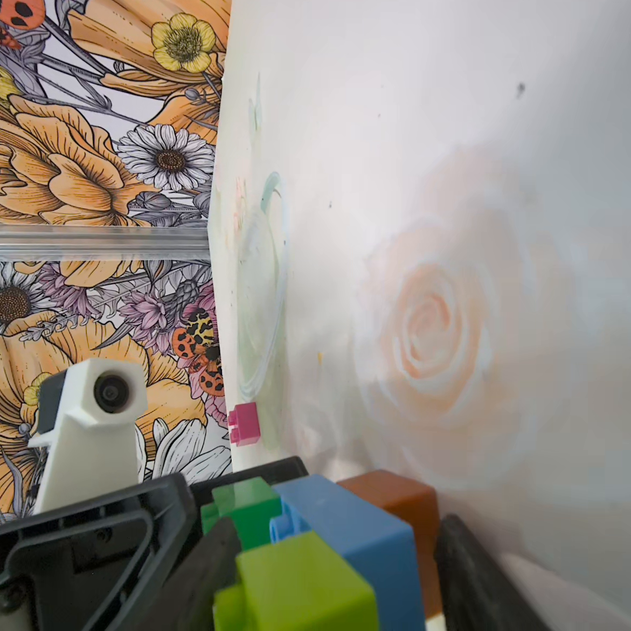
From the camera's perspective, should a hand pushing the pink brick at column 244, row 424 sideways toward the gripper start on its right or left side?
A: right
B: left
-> B
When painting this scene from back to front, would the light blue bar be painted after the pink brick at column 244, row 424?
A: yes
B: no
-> A
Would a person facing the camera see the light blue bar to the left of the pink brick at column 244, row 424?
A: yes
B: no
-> A
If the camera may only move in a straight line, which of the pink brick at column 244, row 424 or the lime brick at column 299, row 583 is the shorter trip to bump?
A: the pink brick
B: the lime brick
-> B
